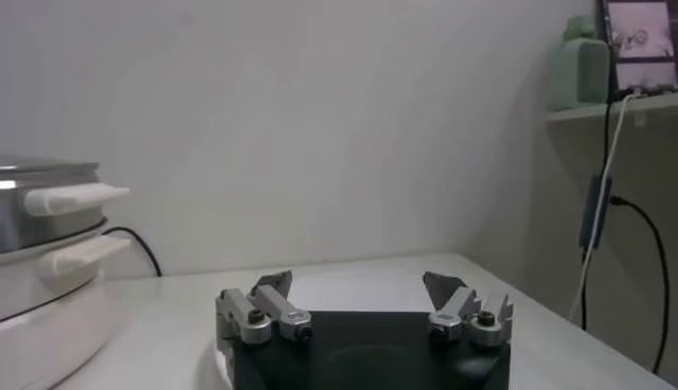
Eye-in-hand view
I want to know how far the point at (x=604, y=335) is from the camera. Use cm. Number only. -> 83.9
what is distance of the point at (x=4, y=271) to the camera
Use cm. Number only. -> 29.6
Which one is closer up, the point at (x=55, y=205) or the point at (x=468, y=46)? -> point at (x=55, y=205)
